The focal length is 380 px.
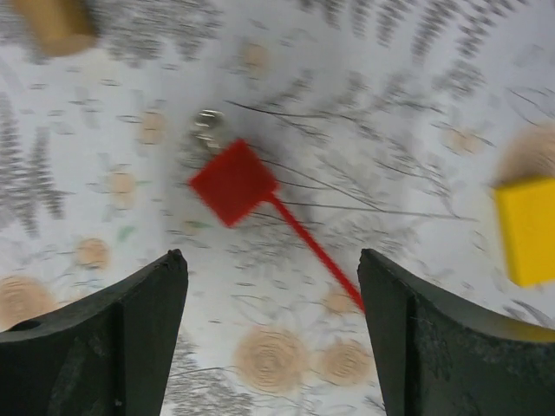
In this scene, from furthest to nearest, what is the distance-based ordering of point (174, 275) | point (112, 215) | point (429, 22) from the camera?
point (112, 215) → point (429, 22) → point (174, 275)

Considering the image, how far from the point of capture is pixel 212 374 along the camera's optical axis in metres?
0.214

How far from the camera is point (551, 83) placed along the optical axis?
178mm

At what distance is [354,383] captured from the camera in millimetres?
211

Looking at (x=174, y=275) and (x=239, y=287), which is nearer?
(x=174, y=275)

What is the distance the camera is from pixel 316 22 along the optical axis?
17.8 cm

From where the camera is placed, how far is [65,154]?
0.195 meters

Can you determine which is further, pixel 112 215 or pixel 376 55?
pixel 112 215

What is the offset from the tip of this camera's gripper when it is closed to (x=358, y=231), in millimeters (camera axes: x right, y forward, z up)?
(44, 46, 8)

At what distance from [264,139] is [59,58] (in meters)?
0.111

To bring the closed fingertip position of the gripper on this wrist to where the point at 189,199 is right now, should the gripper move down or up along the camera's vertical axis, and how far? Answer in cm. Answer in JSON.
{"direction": "up", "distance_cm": 2.4}

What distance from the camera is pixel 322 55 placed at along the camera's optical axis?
18.1 cm

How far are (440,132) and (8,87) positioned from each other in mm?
220

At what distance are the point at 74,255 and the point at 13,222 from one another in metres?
0.038

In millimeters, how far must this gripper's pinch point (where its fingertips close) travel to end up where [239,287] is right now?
62

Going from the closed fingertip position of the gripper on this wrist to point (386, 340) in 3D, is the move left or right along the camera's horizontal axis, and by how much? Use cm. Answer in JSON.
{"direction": "right", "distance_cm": 3.6}

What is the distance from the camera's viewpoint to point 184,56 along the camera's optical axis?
0.184 meters

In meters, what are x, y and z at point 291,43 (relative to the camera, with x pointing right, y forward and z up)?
(0.007, 0.180, 0.079)

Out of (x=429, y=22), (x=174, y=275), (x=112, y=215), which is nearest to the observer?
(x=174, y=275)

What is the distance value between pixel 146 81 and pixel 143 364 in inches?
5.48

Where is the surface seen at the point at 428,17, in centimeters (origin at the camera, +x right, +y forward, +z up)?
(7.1, 17.5, 8.9)

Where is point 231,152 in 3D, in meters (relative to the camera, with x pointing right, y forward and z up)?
(-0.021, 0.171, 0.025)

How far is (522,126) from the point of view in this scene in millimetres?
182

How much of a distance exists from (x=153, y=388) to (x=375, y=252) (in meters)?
0.087

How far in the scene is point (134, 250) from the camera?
0.203m

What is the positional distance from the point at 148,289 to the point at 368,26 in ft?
0.501
